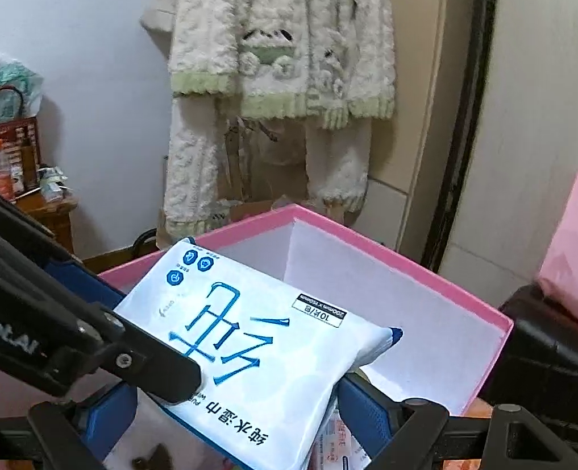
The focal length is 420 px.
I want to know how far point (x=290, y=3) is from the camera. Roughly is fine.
About 79 centimetres.
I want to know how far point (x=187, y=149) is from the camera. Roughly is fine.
About 88 centimetres.
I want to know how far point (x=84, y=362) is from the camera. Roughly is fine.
About 9 centimetres.
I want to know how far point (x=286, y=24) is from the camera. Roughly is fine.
About 80 centimetres.
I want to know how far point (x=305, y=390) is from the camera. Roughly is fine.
About 13 centimetres.
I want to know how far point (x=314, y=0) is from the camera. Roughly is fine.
About 84 centimetres.
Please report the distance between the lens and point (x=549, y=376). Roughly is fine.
About 66 centimetres.
